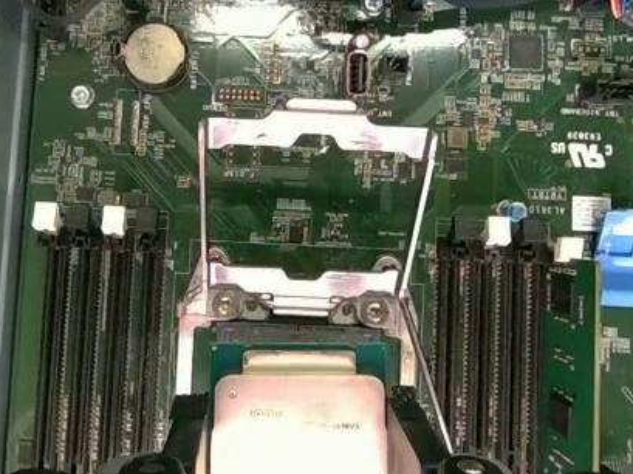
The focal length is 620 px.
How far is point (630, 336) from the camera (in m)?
0.196
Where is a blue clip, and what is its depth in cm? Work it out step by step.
Pixel: (627, 230)
Endpoints: (622, 306), (628, 210)
Apparent size = √((628 - 622)² + (306 - 210)²) = 96 px
Physical size ≈ 3.0 cm
Depth = focal length · physical size / apparent size = 620 · 3.0 / 96 = 19.4 cm
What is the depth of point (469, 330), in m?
0.192
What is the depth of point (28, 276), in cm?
19.5
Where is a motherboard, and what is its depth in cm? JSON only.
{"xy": [582, 347], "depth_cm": 16.9}
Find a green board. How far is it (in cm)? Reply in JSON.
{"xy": [500, 82], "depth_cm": 20.3}
